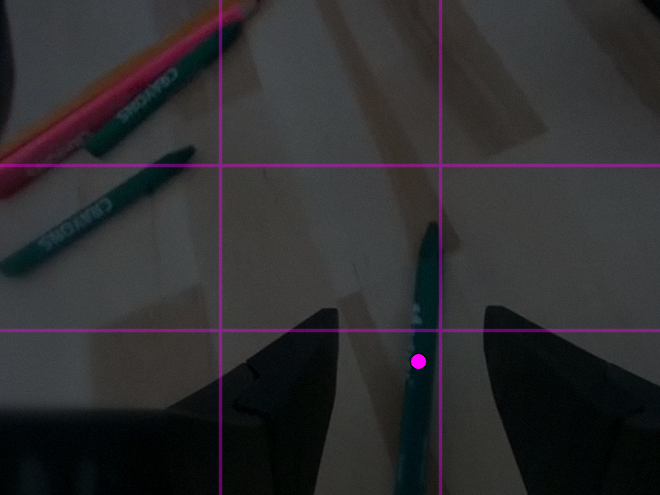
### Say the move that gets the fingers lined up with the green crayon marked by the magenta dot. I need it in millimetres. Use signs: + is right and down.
(+3, +17)

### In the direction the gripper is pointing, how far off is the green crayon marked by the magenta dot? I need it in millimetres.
11

